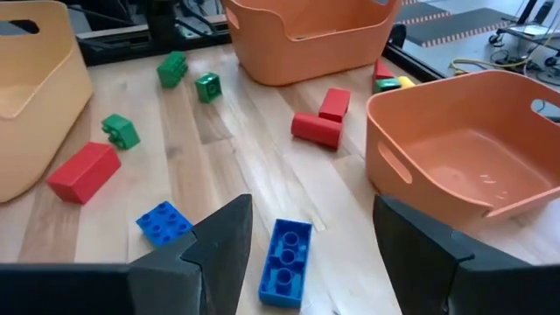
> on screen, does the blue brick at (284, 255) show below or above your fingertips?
Below.
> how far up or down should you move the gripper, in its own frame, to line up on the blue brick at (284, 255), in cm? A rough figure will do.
Down: 10 cm.
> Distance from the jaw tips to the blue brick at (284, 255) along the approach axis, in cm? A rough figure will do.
9 cm.
